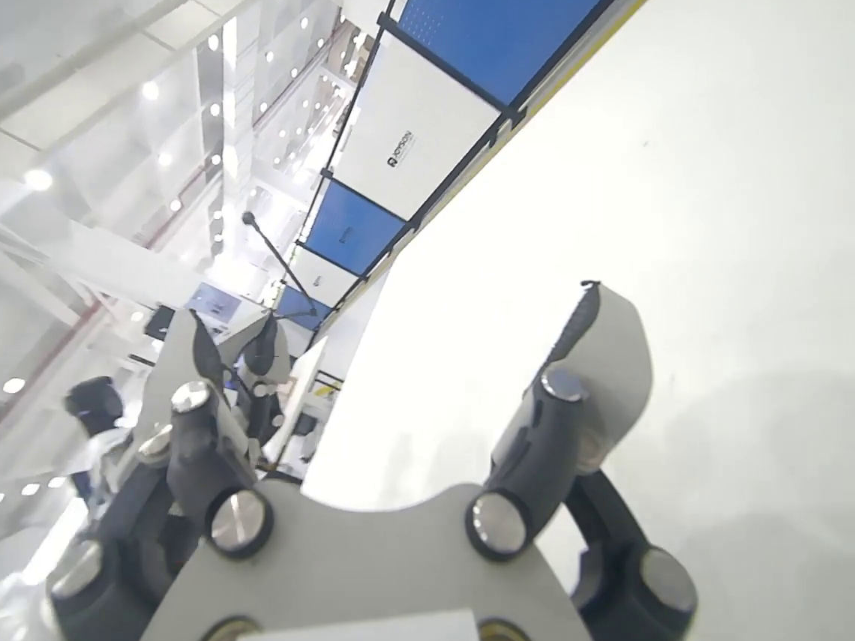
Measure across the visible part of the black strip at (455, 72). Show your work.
Actual span ≈ 106.1 cm
Endpoints: (379, 18), (515, 115)
Span in pixels = √((515 − 379)² + (115 − 18)²) = 167 px
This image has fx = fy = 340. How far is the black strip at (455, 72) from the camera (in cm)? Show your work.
Depth = focal length × actual span / span in pixels = 340 × 106.1 / 167 = 216.0 cm
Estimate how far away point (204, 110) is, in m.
6.707
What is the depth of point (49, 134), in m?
4.466
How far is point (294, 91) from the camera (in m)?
7.590
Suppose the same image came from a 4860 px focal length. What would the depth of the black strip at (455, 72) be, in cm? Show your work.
Depth = focal length × actual span / span in pixels = 4860 × 106.1 / 167 = 3087.7 cm
